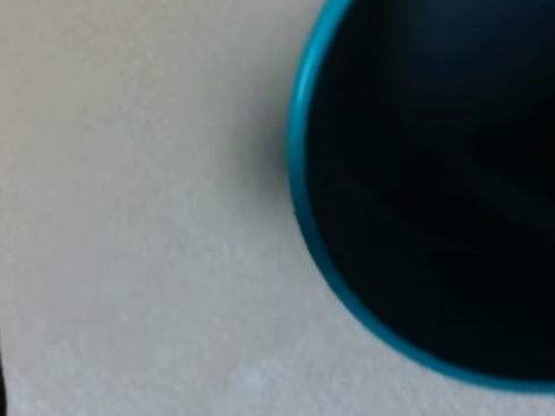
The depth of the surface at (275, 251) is 21.9cm.
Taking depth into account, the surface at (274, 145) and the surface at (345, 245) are 5.5cm apart.
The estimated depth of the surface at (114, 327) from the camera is 23.1cm.
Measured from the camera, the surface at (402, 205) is 19.8cm away.
